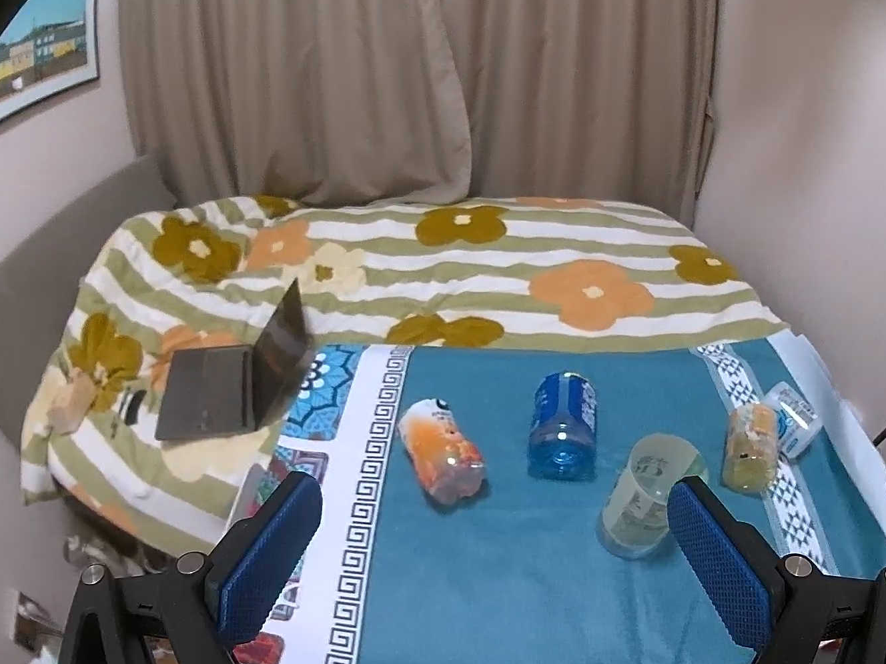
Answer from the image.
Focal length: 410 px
[request] Cutting a taut straight cable from the camera to each object, which object, the open laptop or the white cup at pixel (793, 418), gets the longer cable?
[reply] the open laptop
[request] Is it false that the open laptop sits left of the photo's centre?
[reply] no
[request] An instruction says 'move ___ from the white cup at pixel (793, 418) to reach the orange cup at pixel (444, 450)' in the camera's view. Which word would make it wrong, right or left?
[reply] right
[request] When swapping the open laptop and the yellow cup at pixel (750, 448), which object travels toward the left of the frame: the open laptop or the yellow cup at pixel (750, 448)?
[reply] the yellow cup
[request] Someone says the open laptop is nearer to the camera than the white cup at pixel (793, 418). Are they right?
[reply] no
[request] If the wrist camera were rolled a full turn about its viewing axis before the shot, which side of the white cup at pixel (793, 418) would the pale green cup at pixel (644, 505) appear on, right or left?
[reply] left
